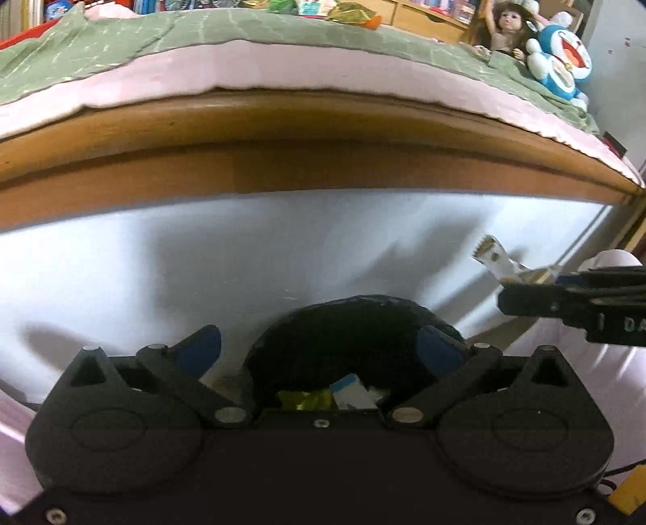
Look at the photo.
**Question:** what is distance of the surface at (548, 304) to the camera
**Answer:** 116 mm

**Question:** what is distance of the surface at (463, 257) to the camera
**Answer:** 369 mm

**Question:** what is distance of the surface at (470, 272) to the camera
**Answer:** 415 mm

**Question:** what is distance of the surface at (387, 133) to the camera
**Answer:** 149 mm

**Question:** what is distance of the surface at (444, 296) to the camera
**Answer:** 455 mm

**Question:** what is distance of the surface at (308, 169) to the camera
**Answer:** 171 mm

